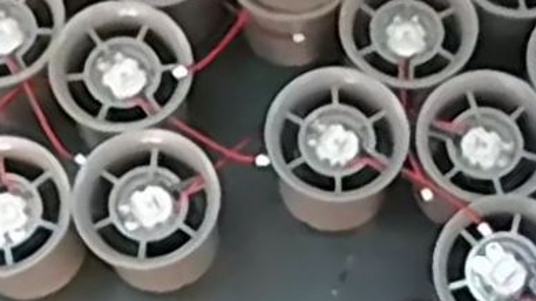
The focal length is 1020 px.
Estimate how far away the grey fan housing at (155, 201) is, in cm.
42.8
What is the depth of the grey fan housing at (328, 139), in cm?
43.6
